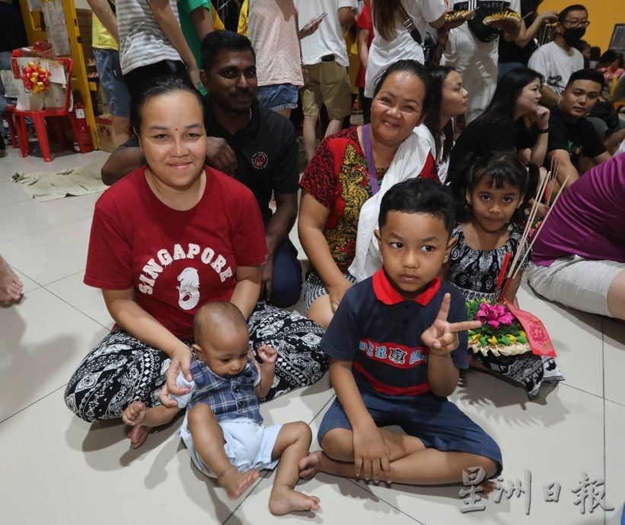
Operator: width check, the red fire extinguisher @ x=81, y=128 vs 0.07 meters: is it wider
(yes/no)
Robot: Yes
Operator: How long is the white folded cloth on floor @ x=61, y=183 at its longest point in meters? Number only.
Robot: 0.59
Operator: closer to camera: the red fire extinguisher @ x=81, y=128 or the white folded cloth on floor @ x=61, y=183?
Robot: white folded cloth on floor
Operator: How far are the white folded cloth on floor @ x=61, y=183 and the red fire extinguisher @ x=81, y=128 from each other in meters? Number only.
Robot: 1.02
